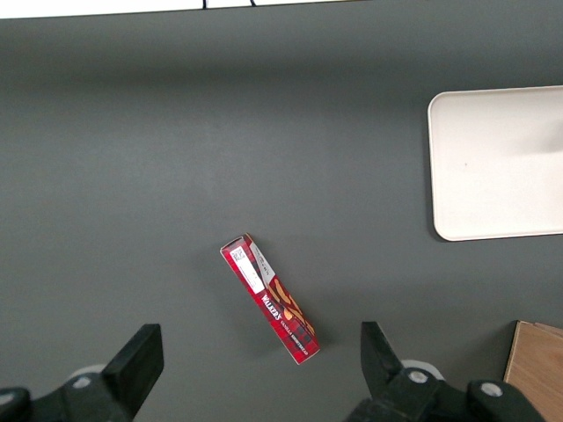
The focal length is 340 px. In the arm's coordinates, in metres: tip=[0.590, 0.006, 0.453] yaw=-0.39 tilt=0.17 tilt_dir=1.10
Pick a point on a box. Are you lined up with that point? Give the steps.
Box: pixel (241, 252)
Spot straight below the gripper: (272, 245)
Gap right in the image ≈ -0.045 m
Gap up in the image ≈ 0.000 m
Image right, in the arm's axes = (cos(yaw), sin(yaw)) = (cos(-0.39), sin(-0.39)) = (0.925, -0.380)
Image up, in the arm's axes = (-sin(yaw), cos(yaw)) = (0.380, 0.925)
Move = gap right × image right + gap up × image up = -0.045 × (0.925, -0.380) + 0.000 × (0.380, 0.925) = (-0.042, 0.017) m
New position = tip + move = (0.590, 0.006) + (-0.042, 0.017) = (0.548, 0.023) m
Length of the move = √((-0.042)² + 0.017²) = 0.045 m
Lined up (within 0.02 m)? 0.045 ≥ 0.02, so no
